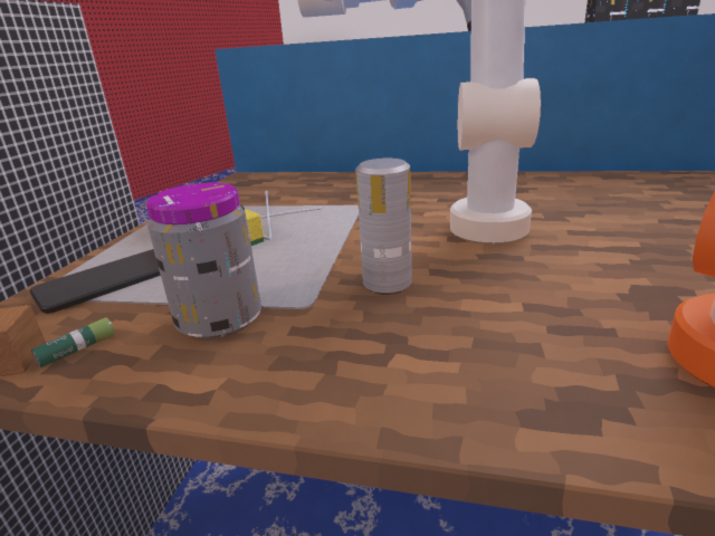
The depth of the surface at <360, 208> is 18.4 in.
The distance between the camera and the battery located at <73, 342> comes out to 16.8 in.
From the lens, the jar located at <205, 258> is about 15.7 in away.
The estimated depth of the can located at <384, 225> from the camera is 18.1 in.
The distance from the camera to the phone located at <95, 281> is 21.5 in.
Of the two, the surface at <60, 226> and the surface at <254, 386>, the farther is the surface at <60, 226>.
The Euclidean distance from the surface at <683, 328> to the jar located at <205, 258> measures 15.0 in.
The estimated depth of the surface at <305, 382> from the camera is 14.8 in.
